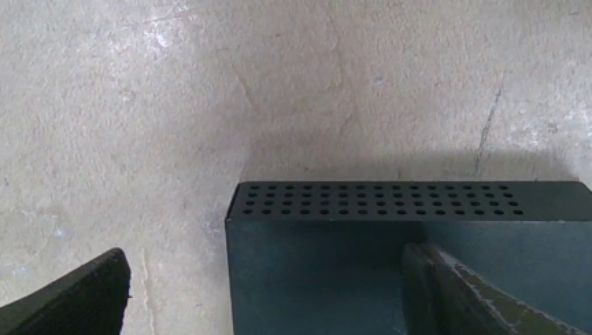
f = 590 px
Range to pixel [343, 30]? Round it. Approx. 15 cm.
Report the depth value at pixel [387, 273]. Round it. Approx. 15 cm.
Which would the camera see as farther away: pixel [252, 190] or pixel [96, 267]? Pixel [252, 190].
